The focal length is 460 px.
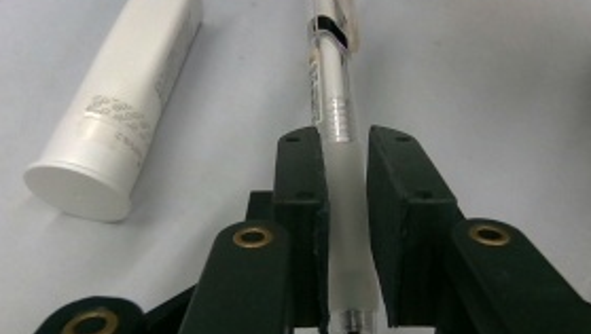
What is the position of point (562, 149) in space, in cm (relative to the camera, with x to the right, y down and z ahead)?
(9.9, -0.7, 16.7)

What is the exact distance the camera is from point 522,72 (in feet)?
0.609

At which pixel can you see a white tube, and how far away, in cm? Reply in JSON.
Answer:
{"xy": [123, 89], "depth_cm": 12.9}

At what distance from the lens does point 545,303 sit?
0.200ft

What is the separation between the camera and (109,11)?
17.7 centimetres

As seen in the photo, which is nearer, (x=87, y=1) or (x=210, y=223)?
(x=210, y=223)

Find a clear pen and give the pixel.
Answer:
[335,136]

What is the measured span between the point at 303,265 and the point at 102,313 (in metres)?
0.036

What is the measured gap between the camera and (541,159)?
0.163m

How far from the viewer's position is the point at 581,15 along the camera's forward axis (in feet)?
0.691

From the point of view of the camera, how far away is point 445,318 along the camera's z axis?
0.082m

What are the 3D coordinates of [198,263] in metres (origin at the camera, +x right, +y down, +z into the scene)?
(-0.027, 0.027, 0.129)

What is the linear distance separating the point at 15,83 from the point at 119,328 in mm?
127

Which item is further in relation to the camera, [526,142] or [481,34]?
[481,34]

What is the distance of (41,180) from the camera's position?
4.69 inches

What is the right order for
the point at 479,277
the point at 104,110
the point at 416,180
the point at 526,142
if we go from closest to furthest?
the point at 479,277
the point at 416,180
the point at 104,110
the point at 526,142

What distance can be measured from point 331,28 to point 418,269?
9.7cm

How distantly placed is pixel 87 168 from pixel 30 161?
0.040 meters

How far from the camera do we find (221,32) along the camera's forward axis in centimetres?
17.7
